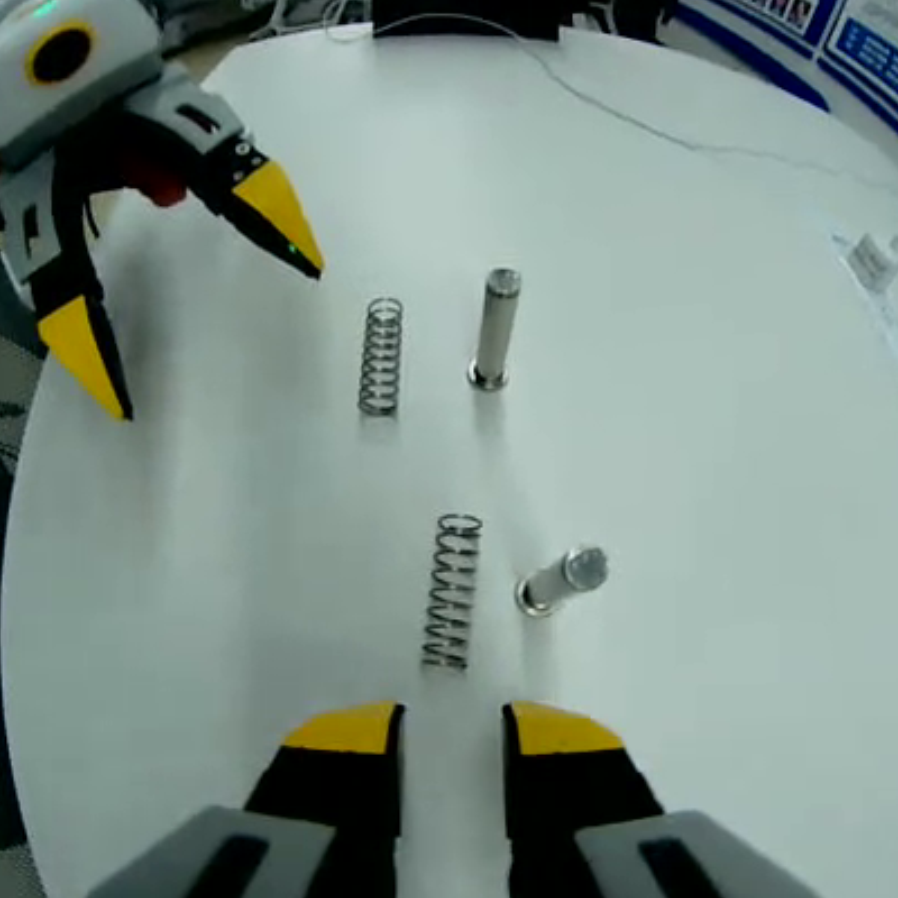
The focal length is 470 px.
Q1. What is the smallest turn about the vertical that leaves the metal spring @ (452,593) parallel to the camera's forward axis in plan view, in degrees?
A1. 4

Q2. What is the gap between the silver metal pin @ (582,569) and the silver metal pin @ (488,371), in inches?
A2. 3.1

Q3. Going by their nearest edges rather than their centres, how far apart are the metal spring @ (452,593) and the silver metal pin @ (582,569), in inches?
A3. 0.5

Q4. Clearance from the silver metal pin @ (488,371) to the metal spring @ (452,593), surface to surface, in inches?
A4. 2.1

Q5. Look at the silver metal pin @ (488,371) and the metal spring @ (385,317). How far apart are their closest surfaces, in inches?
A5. 1.1

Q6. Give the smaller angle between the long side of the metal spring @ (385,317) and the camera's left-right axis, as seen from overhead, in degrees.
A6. 90

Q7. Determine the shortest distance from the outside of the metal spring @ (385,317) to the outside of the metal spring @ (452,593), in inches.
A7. 1.8

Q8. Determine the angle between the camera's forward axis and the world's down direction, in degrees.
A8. 24

